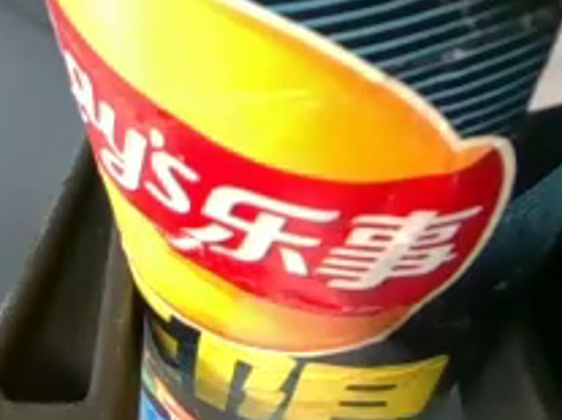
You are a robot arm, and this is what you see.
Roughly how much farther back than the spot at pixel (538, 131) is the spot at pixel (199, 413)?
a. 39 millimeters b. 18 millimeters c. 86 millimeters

a. 39 millimeters

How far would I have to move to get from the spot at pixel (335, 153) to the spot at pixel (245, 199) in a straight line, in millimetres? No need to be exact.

9 millimeters

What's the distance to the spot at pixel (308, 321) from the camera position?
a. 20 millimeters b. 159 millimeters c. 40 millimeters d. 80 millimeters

d. 80 millimeters

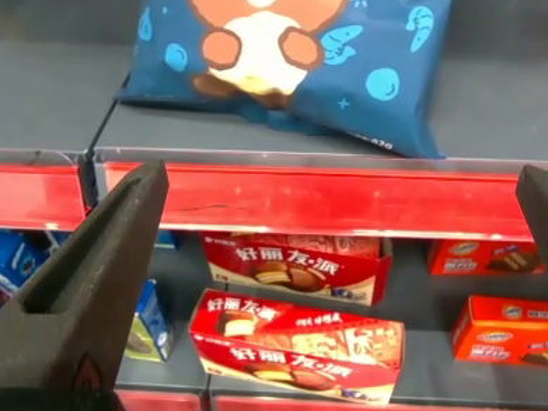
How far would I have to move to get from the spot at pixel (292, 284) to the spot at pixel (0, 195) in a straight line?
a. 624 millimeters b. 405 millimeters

b. 405 millimeters

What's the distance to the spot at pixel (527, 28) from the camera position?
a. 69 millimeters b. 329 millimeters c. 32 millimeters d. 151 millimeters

b. 329 millimeters

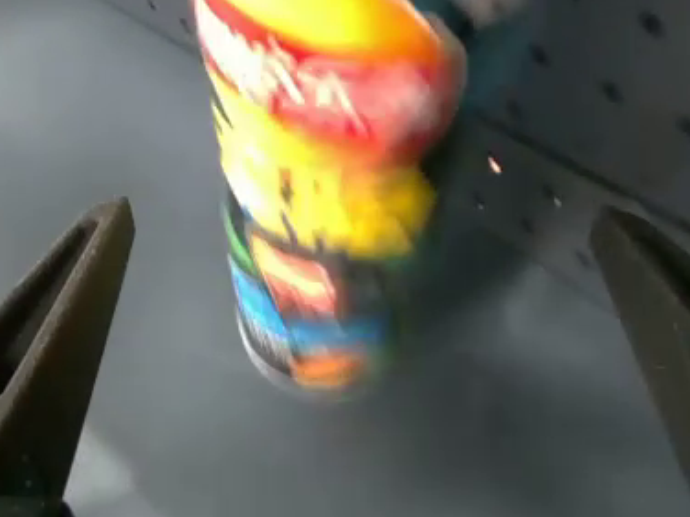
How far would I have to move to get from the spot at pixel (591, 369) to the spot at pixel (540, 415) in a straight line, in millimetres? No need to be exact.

29 millimeters

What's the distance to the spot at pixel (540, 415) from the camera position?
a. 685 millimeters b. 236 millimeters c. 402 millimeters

b. 236 millimeters

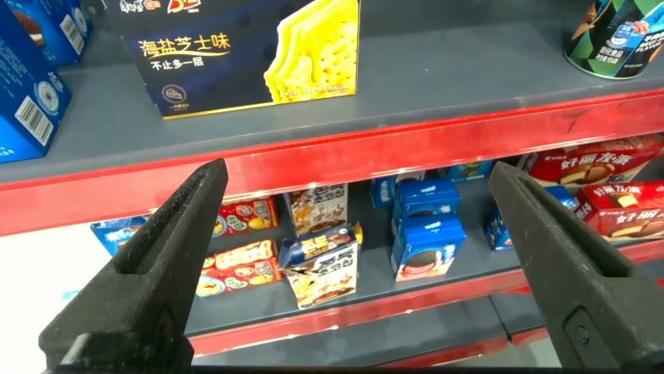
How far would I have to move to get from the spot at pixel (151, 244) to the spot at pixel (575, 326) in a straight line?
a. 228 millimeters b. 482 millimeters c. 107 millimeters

c. 107 millimeters

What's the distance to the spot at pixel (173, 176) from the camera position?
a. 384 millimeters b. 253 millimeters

b. 253 millimeters

